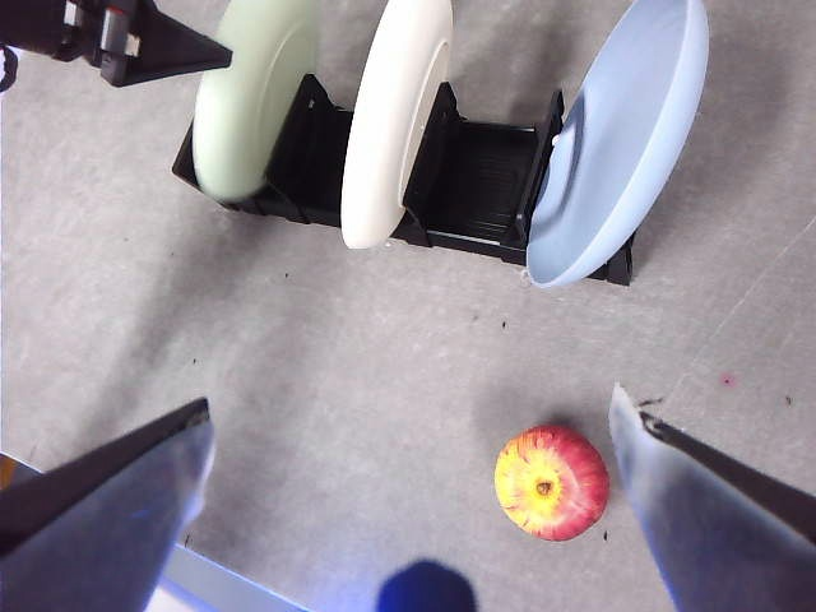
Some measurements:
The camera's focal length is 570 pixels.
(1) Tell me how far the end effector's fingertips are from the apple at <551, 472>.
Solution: 249 mm
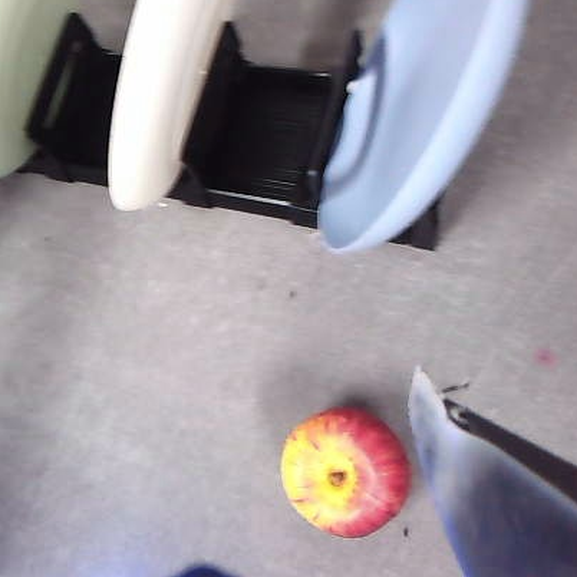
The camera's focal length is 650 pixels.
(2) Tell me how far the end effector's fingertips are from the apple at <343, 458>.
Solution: 249 mm
